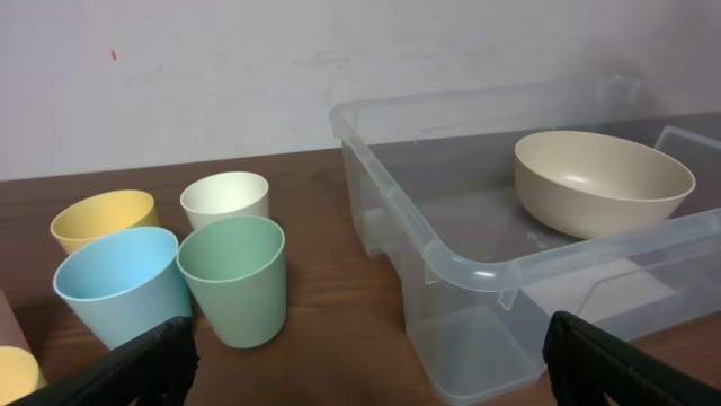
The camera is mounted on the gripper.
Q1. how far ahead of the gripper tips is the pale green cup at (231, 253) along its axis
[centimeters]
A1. 18.7 centimeters.

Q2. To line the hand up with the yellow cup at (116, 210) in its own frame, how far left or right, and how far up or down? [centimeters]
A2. Left: 22.8 centimeters, down: 8.1 centimeters.

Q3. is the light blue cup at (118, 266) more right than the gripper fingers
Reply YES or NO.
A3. NO.

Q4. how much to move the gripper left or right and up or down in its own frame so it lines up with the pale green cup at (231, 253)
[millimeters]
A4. Left: 110 millimeters, down: 101 millimeters.

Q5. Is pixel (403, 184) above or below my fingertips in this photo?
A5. Above.

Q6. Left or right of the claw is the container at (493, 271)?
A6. Right.

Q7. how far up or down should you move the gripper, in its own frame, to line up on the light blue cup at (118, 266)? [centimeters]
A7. Down: 9.8 centimeters.

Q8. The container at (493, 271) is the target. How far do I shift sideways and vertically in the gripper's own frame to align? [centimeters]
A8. Right: 5.9 centimeters, down: 2.7 centimeters.

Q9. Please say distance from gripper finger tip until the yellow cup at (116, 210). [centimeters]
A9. 33.2 centimeters.

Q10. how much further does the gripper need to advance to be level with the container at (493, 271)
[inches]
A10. 2.5 inches.

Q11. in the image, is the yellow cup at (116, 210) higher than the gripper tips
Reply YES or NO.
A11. YES.

